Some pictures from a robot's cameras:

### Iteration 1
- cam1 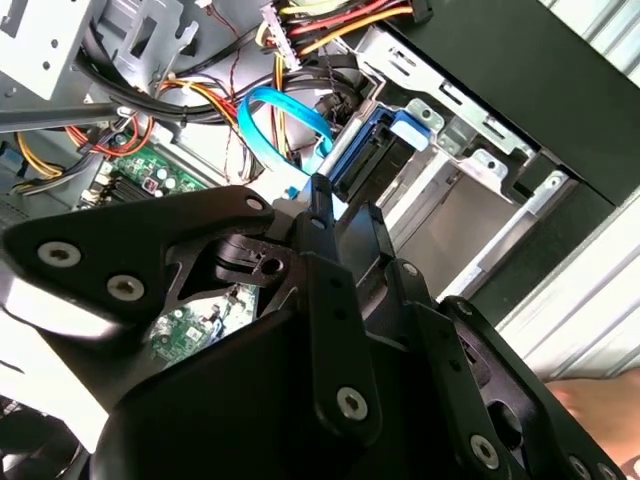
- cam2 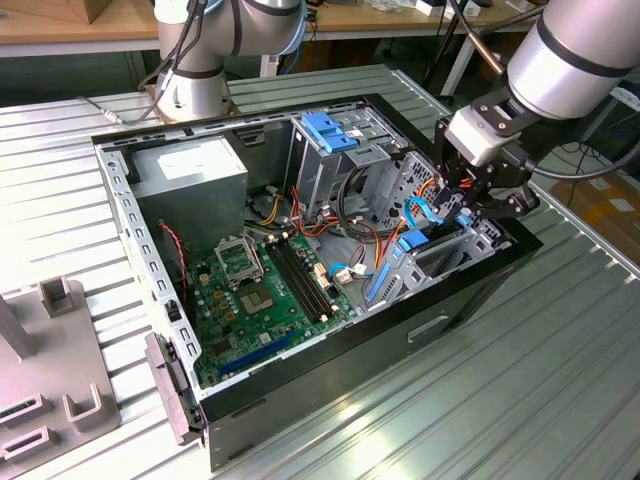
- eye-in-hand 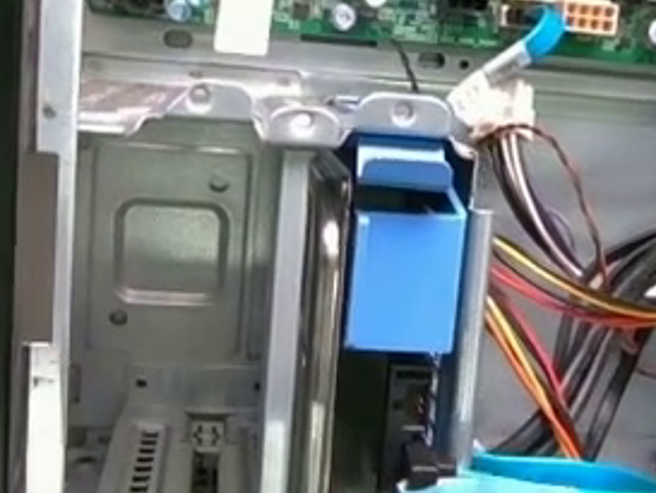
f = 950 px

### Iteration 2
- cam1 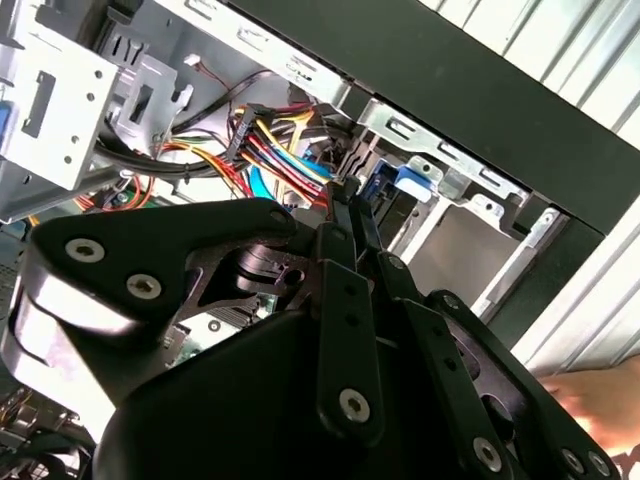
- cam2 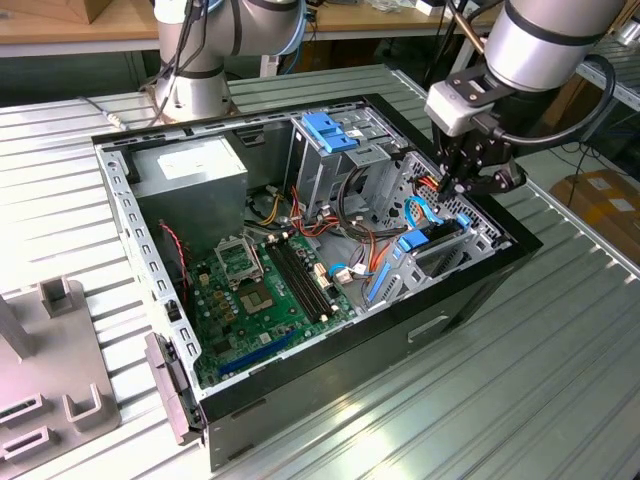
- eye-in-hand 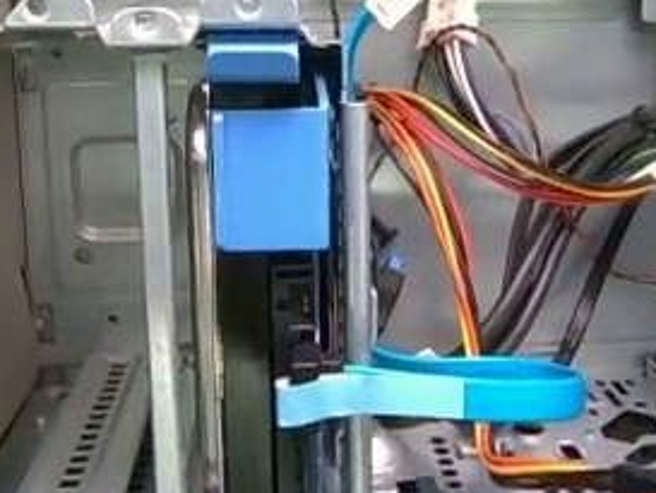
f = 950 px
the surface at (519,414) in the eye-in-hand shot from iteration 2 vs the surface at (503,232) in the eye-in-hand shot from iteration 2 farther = The surface at (503,232) in the eye-in-hand shot from iteration 2.
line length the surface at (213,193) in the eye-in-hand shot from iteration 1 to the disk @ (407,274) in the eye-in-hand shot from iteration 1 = 161 mm.
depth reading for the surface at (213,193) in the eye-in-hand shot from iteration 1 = 327 mm.
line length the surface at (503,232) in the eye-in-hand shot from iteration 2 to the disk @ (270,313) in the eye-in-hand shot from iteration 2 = 161 mm.
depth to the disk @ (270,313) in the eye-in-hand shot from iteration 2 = 186 mm.
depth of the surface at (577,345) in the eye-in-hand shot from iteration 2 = 336 mm.
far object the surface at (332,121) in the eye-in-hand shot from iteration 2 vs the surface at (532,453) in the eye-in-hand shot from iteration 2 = The surface at (532,453) in the eye-in-hand shot from iteration 2.
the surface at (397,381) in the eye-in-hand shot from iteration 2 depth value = 179 mm.
